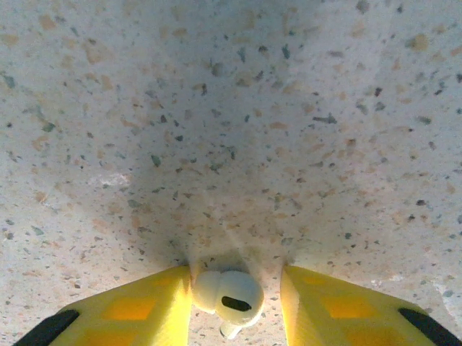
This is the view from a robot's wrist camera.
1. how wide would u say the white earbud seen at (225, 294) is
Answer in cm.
Maybe 2.1 centimeters.
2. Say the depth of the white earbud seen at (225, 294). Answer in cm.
Roughly 8.4 centimeters.
